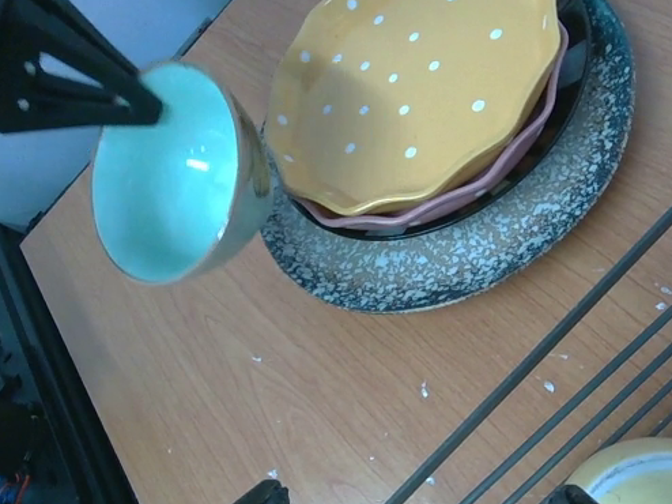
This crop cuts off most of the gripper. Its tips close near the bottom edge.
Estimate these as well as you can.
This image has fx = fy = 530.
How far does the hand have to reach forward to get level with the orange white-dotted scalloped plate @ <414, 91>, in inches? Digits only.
11.0

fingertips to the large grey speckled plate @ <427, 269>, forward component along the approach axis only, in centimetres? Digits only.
23.9

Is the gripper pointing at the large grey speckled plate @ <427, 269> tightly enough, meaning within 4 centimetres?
No.

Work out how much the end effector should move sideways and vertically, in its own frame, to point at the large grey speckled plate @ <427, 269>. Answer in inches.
right by 0.2, down by 2.1

